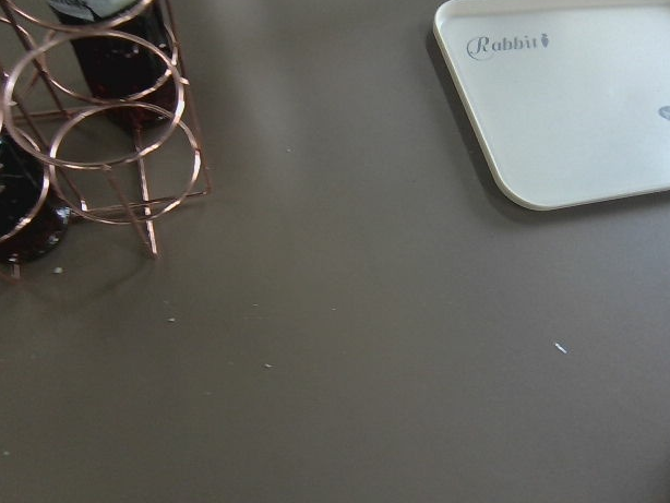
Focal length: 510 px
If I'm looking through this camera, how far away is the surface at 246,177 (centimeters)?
37.8 cm

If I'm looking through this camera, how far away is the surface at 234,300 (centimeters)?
33.9 cm

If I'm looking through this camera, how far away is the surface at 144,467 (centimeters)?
29.3 cm

